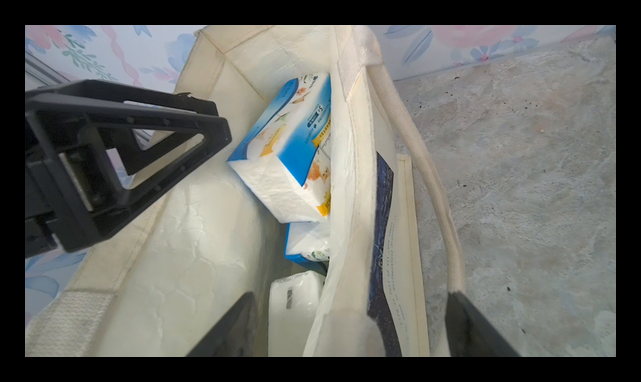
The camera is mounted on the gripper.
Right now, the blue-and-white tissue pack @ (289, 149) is 6.3 in from the gripper tips.
